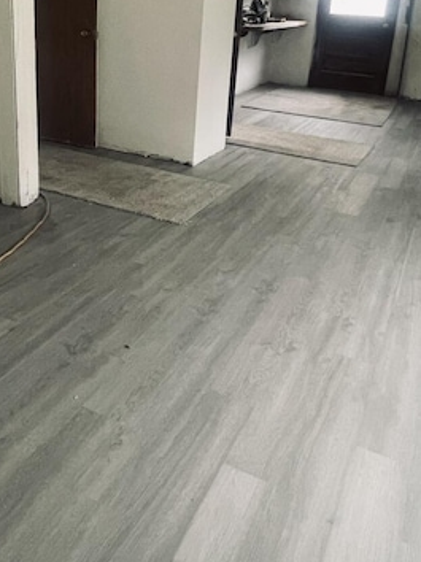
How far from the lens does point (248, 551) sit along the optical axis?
5.46 ft

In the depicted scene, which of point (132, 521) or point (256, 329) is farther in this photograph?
point (256, 329)

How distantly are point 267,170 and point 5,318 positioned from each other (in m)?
2.78

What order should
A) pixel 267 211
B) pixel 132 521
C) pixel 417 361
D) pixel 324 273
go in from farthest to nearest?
1. pixel 267 211
2. pixel 324 273
3. pixel 417 361
4. pixel 132 521

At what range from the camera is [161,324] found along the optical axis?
2.52 m

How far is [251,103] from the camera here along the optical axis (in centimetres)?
706

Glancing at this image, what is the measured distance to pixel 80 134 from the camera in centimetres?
472

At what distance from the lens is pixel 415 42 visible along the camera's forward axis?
7.73 metres

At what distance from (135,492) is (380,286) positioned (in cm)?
176

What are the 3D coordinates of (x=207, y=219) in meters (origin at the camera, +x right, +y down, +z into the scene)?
(-0.03, -0.43, 3.56)

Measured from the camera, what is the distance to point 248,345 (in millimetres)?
2461

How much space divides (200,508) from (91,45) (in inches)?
149

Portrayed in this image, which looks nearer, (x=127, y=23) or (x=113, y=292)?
(x=113, y=292)

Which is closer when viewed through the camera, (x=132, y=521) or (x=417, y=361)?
(x=132, y=521)

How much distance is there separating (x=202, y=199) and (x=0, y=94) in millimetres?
1531

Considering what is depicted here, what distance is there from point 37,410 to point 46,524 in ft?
1.46

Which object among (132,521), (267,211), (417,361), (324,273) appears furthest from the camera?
(267,211)

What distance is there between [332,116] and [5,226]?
4701mm

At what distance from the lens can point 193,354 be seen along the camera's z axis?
7.76 feet

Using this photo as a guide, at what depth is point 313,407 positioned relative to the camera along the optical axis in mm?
2188

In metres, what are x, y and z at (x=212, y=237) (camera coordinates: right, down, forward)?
(0.00, -0.30, 3.34)

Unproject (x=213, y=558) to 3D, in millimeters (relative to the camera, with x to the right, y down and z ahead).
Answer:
(-5, 695, 1634)

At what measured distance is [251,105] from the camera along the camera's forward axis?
22.9 feet
